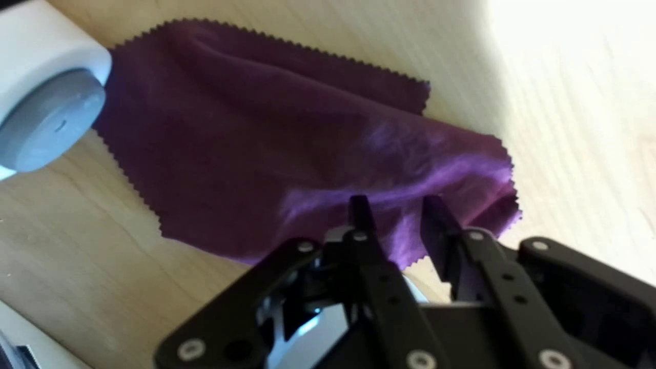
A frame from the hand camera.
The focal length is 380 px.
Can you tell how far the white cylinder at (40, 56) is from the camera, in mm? about 118 mm
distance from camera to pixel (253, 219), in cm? about 18.5 cm
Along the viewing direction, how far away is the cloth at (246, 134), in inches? about 6.7 in
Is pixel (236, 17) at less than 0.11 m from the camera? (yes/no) no
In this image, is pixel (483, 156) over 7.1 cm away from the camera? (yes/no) yes
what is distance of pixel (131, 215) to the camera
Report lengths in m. about 0.194 m
